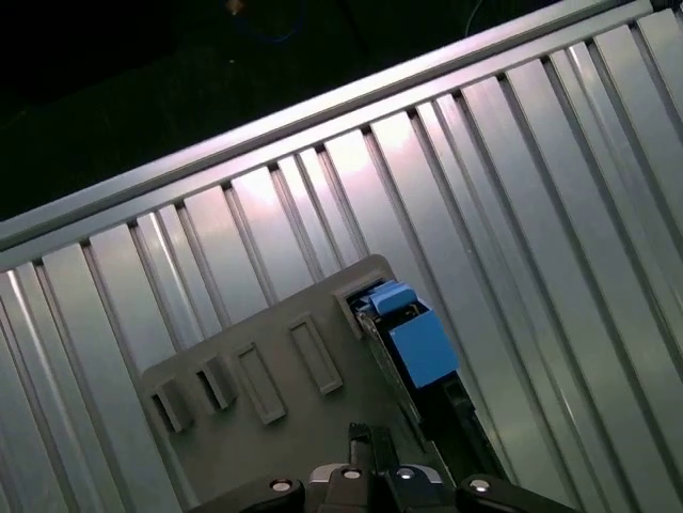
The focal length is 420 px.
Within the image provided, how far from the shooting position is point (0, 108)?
1.127 meters

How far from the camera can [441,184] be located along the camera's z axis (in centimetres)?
33.7

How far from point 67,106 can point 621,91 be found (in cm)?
128.6

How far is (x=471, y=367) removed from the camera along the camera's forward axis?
0.329 meters

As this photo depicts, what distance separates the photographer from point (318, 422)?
1.036 feet

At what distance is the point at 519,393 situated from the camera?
1.079 feet

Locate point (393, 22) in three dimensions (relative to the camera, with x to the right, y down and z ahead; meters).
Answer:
(0.144, -0.670, 1.176)

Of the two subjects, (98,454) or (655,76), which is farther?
(655,76)

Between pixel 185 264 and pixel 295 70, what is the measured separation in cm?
98.2

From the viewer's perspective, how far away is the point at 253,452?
0.315m

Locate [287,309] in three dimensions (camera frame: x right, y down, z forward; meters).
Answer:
(-0.041, 0.036, 0.320)

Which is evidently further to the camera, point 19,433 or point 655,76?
point 655,76

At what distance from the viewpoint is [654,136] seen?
0.340 meters

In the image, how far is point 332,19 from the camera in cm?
116.8

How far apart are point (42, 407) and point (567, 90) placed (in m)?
0.483

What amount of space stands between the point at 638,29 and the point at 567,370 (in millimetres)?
287

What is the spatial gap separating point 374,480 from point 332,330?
21.2cm

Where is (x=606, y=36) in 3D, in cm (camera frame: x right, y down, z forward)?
(21.8, -18.5, 34.4)

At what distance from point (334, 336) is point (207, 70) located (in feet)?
3.527

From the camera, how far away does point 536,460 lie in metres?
0.327
